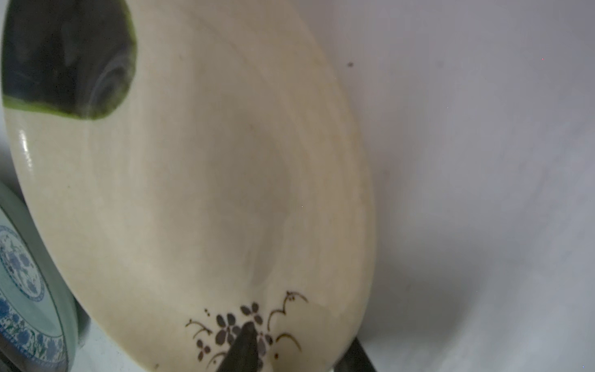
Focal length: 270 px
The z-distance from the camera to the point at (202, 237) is 0.101 metres.
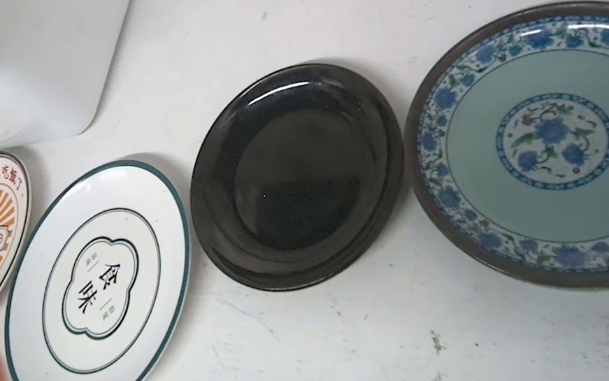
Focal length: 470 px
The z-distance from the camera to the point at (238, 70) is 0.382 metres.
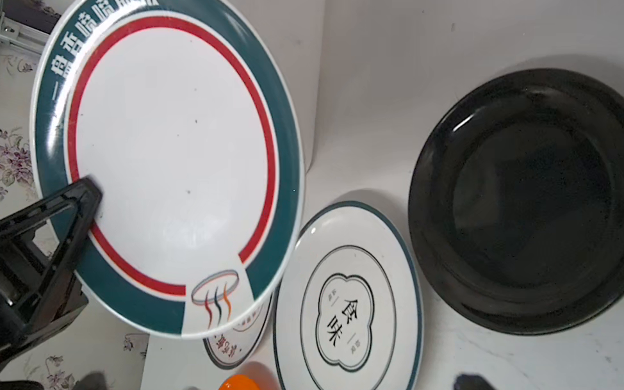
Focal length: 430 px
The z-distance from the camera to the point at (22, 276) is 0.240 metres.
